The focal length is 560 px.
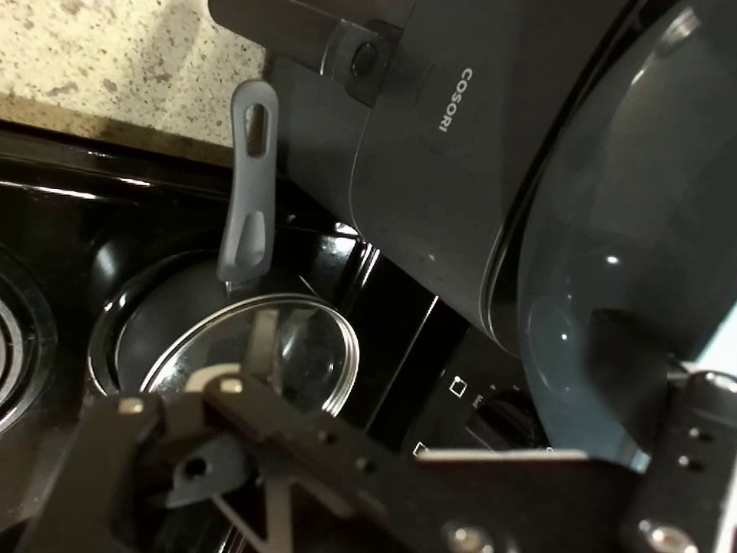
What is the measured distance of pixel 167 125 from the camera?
0.452 metres

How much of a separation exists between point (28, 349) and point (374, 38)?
0.346 meters

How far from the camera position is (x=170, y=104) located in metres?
0.444

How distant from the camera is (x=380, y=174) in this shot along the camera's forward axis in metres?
0.364

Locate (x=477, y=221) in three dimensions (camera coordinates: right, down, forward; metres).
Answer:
(0.058, -0.029, 0.304)

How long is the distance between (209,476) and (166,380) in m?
0.304

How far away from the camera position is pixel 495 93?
0.972 ft

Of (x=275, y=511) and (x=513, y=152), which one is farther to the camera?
(x=513, y=152)

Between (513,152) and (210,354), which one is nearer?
(513,152)

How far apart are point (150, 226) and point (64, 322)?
0.103 metres

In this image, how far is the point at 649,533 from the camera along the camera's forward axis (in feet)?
0.241

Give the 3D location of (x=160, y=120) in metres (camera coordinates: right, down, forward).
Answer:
(-0.168, -0.127, 0.446)

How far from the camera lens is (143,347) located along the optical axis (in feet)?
1.393

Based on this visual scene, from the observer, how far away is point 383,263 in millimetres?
570

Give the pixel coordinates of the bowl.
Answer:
[594,269]

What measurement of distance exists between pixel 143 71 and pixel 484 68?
0.868ft

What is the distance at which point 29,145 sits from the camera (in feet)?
1.222

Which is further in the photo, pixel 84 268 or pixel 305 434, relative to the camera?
pixel 84 268
